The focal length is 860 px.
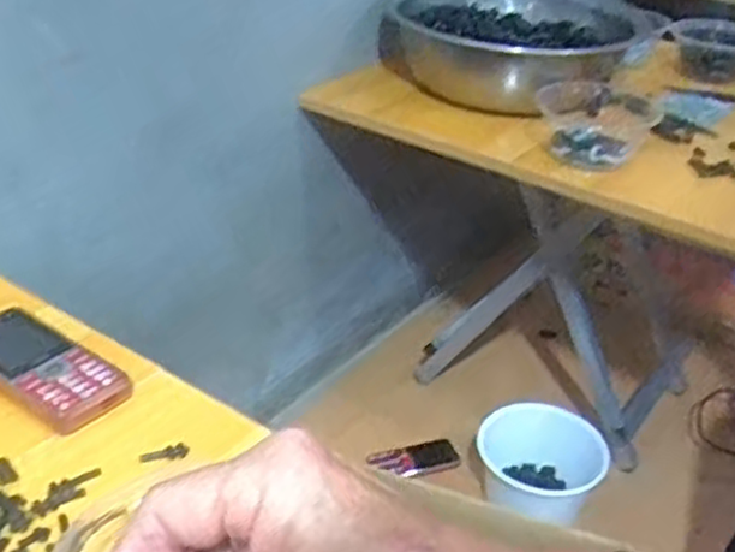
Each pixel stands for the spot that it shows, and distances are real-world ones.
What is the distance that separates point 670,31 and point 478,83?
36.1 cm

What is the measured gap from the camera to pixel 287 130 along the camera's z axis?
1.092 metres

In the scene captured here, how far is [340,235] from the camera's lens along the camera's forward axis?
50.16 inches

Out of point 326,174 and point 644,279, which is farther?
point 644,279

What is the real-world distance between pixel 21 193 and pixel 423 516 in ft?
2.098

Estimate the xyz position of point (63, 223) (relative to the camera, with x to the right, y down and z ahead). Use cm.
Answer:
(-29.5, -5.1, 84.4)

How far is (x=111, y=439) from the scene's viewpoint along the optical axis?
0.536 m

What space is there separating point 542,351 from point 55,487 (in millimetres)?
1148

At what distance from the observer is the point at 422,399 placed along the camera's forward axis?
140.1 cm

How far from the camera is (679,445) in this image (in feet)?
4.381

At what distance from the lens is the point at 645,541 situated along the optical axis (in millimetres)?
1334

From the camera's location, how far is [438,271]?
4.788 ft

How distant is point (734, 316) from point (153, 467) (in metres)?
1.264

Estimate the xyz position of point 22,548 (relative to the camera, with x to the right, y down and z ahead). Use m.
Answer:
(-0.185, 0.146, 0.465)

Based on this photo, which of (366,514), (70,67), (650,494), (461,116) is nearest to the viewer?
(366,514)

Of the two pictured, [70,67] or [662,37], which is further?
[662,37]

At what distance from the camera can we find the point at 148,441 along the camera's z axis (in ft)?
1.762

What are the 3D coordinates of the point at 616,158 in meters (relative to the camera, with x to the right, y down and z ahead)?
(0.276, -0.130, 0.942)

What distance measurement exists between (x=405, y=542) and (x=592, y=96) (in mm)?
837

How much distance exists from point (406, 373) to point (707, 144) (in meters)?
0.614

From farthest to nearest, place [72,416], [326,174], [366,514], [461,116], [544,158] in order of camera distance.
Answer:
[326,174], [461,116], [544,158], [72,416], [366,514]

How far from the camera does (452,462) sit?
49.85 inches

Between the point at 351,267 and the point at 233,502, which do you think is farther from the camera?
the point at 351,267
